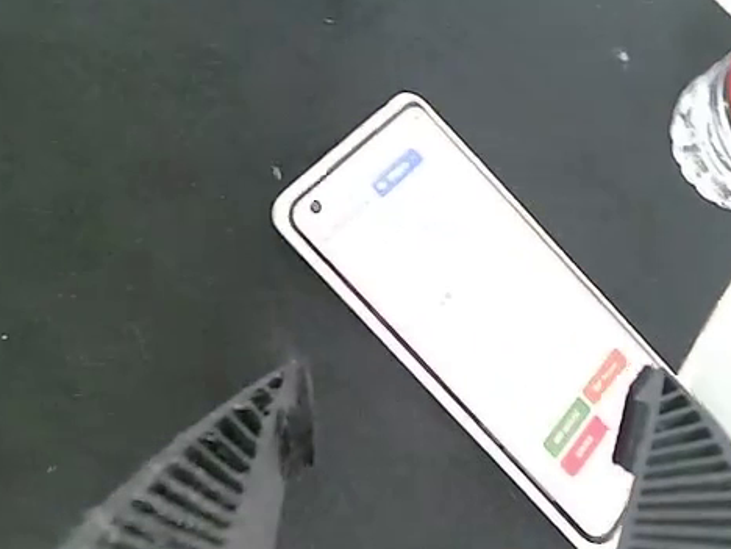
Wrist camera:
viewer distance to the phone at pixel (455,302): 243 mm.
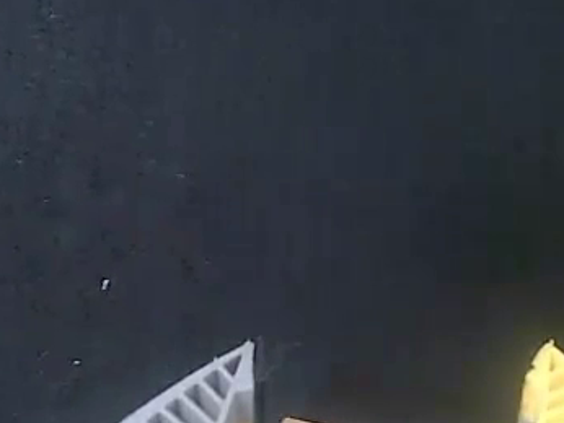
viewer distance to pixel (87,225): 254 mm.
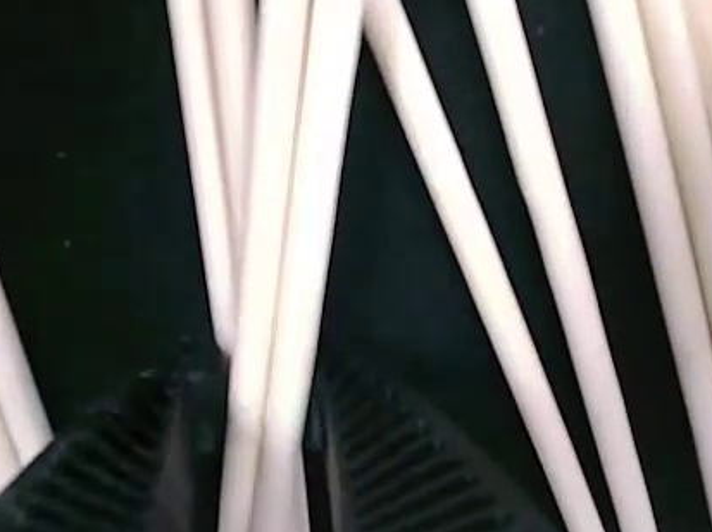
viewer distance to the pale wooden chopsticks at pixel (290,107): 101 mm.
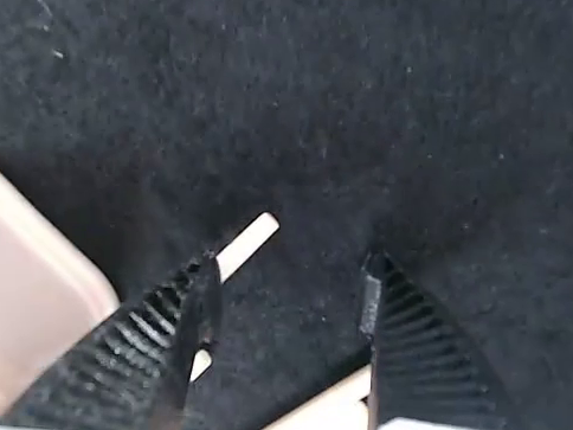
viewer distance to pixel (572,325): 133 mm.
